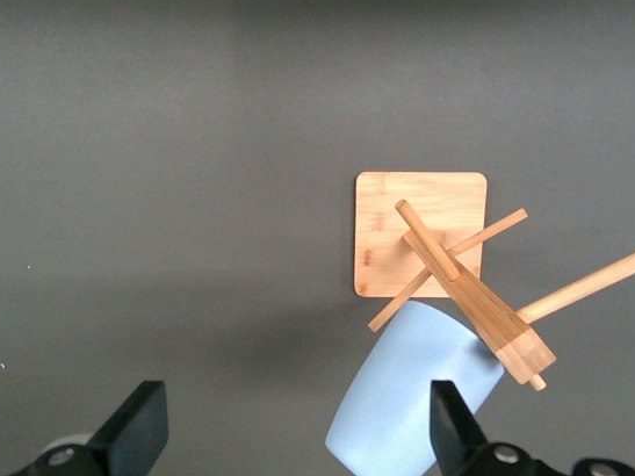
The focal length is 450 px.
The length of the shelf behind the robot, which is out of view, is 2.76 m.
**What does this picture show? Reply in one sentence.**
A wooden object made of a square base and several crossing sticks stands next to a light blue cylindrical object on a plain grey surface, with dark gripper fingers at the bottom edge.

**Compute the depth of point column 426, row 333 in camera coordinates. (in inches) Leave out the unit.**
10.9

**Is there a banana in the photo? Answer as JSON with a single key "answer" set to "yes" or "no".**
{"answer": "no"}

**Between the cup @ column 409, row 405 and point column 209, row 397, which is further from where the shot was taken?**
point column 209, row 397

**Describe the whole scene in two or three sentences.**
The camera looks down at a plain dark grey surface that is mostly empty on the left. On the right are a light wooden object with a rounded square base and crossing sticks, and a smooth pale blue cylindrical object beside it. Two black gripper fingers reach in from the bottom edge.

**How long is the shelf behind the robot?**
The shelf behind the robot is 2.76 m long.

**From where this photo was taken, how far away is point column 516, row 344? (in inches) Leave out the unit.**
9.5

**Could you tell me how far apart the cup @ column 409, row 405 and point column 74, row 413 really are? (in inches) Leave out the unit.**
22.2

